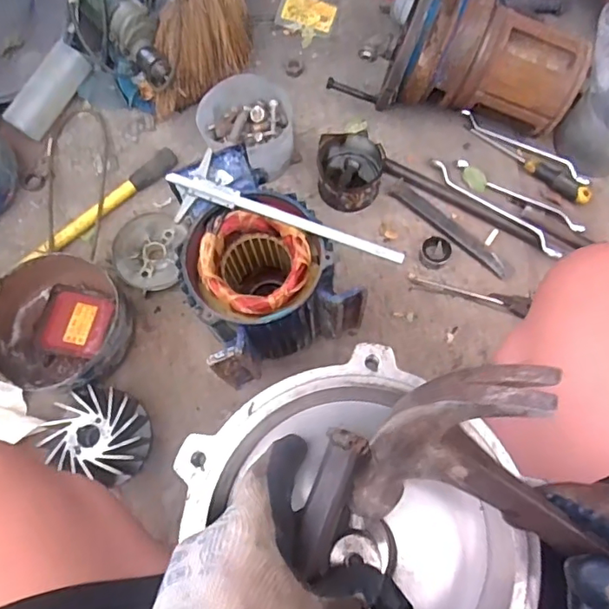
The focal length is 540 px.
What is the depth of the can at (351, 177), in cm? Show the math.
Opposite edges: (351, 133), (351, 212)
Physical size ≈ 12.7 cm
Size in the image = 212 − 133 = 79 px
Distance from the camera = focal length × physical size ÷ size in the image = 540 × 12.7 ÷ 79 = 86.8 cm
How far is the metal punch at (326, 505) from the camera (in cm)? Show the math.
Opposite edges: (359, 435), (299, 578)
Physical size ≈ 8.1 cm
Size in the image = √((359 − 299)² + (578 − 435)²) = 155 px
Distance from the camera = focal length × physical size ÷ size in the image = 540 × 8.1 ÷ 155 = 28.2 cm
